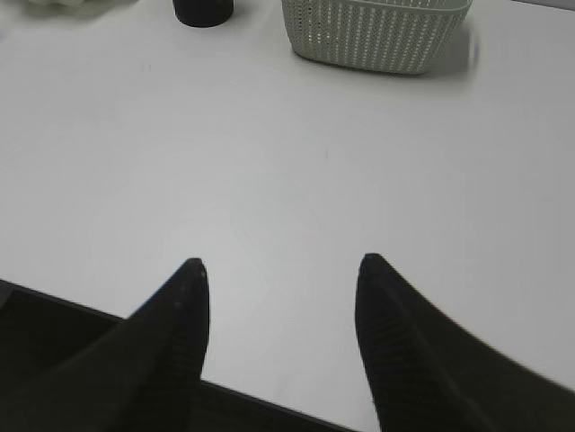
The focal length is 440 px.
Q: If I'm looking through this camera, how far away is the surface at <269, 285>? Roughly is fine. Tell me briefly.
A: Maybe 36cm.
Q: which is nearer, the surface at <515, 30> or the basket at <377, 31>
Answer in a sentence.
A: The basket at <377, 31> sits closer.
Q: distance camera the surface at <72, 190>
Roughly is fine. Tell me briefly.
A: Maybe 42cm.
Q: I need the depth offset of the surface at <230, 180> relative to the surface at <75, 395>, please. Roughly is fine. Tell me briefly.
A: 36cm farther.
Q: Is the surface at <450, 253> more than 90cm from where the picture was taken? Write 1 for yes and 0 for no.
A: 0
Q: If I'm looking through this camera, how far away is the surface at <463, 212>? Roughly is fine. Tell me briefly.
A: Depth: 40cm.
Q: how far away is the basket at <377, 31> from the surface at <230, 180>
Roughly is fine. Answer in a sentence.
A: The distance is about 22cm.
